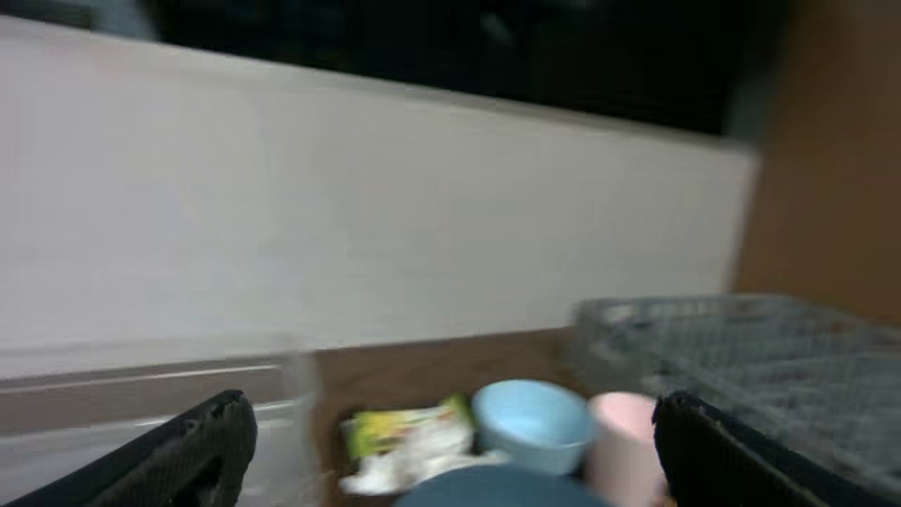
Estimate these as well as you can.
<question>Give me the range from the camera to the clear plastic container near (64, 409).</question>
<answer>41.3 cm</answer>
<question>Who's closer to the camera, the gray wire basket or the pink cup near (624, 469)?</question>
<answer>the pink cup</answer>
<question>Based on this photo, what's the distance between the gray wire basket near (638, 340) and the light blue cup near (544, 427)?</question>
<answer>15.8 cm</answer>
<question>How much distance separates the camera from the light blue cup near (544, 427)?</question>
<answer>50.2 cm</answer>
